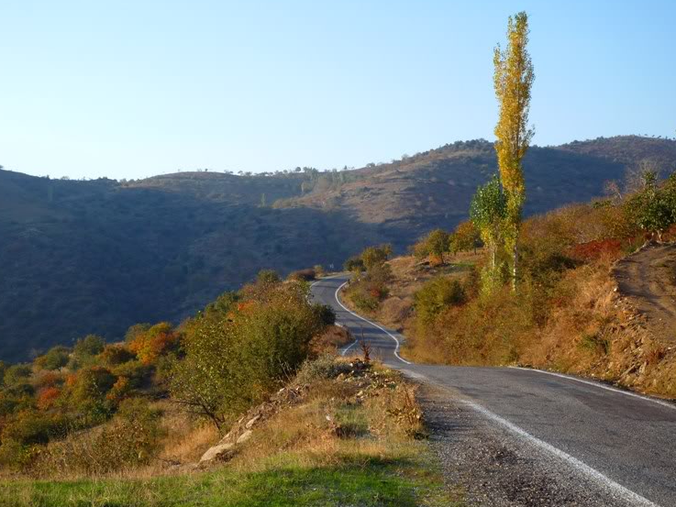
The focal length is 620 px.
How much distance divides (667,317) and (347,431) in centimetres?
1151

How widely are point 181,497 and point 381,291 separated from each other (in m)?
51.8

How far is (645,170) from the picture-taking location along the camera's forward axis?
31.6m

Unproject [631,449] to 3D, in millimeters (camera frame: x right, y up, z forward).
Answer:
(3626, -2426, 7768)

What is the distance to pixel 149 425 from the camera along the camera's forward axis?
2065 cm

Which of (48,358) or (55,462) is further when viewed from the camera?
(48,358)

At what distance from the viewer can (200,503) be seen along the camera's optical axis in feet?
21.5

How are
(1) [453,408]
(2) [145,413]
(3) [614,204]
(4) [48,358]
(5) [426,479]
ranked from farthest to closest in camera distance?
(4) [48,358] → (3) [614,204] → (2) [145,413] → (1) [453,408] → (5) [426,479]

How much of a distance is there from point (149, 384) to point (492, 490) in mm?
35343

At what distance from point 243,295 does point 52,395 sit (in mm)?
17015

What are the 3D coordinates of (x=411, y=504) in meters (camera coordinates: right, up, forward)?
(0.71, -2.44, 6.07)

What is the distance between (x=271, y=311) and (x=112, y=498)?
1205 cm

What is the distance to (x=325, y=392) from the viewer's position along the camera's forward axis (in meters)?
13.3

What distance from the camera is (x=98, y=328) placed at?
7368 centimetres

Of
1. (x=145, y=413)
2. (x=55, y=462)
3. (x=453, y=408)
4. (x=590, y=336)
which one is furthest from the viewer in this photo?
(x=145, y=413)

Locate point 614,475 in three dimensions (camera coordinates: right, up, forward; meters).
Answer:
(2.92, -2.35, 6.65)

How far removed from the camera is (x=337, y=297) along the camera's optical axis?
64736 mm

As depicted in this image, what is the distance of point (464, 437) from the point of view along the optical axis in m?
8.69

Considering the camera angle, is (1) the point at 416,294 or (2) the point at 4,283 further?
(2) the point at 4,283

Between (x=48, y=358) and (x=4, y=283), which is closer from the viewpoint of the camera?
(x=48, y=358)

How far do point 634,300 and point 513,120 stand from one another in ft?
36.0

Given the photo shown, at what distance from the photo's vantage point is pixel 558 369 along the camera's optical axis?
62.8ft

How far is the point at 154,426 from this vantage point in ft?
70.4
